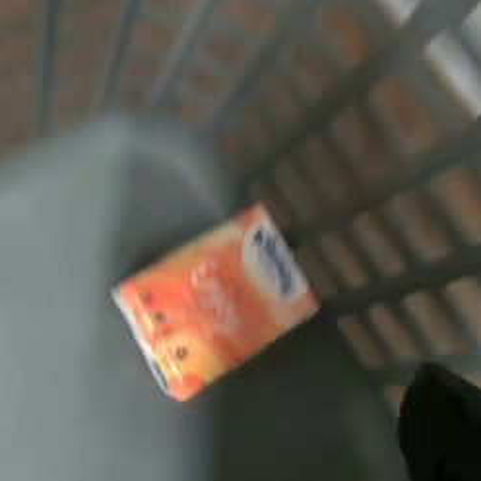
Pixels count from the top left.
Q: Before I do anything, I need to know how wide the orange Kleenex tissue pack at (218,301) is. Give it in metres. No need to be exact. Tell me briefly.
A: The breadth of the orange Kleenex tissue pack at (218,301) is about 0.05 m.
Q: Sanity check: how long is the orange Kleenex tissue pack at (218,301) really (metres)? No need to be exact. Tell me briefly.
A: The longest side of the orange Kleenex tissue pack at (218,301) is approximately 0.07 m.
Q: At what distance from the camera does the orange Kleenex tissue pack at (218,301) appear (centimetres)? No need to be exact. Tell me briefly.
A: The orange Kleenex tissue pack at (218,301) lies at roughly 25 cm from the camera.
